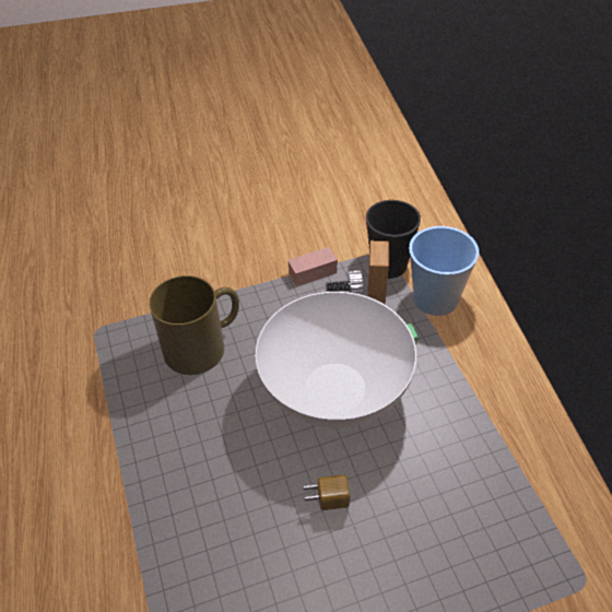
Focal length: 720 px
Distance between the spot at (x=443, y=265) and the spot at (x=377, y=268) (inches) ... 4.4
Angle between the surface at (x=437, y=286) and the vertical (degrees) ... 8
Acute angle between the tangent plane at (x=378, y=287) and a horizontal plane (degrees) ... 90
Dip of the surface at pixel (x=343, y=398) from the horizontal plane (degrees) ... 0
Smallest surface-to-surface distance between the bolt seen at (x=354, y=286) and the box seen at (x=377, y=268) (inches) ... 0.3
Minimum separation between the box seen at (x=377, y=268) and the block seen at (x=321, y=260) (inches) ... 1.9
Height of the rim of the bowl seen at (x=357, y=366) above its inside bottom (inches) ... 2.9
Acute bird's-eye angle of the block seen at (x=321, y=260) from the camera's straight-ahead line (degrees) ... 68
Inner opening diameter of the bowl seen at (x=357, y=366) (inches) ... 7.2
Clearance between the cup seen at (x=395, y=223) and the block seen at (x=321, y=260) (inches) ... 1.8
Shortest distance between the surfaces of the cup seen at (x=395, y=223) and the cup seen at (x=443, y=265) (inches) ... 0.3
